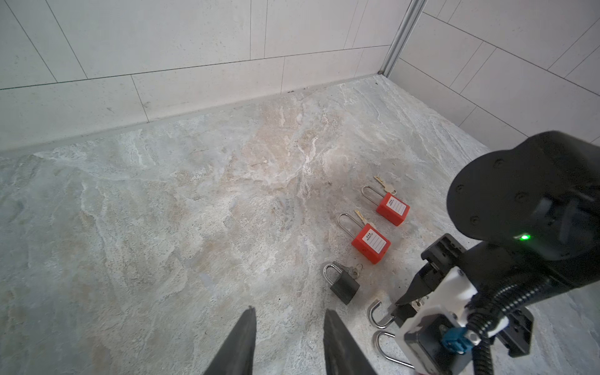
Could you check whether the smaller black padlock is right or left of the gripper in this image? right
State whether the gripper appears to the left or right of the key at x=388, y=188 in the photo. left
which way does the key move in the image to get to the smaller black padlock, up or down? down
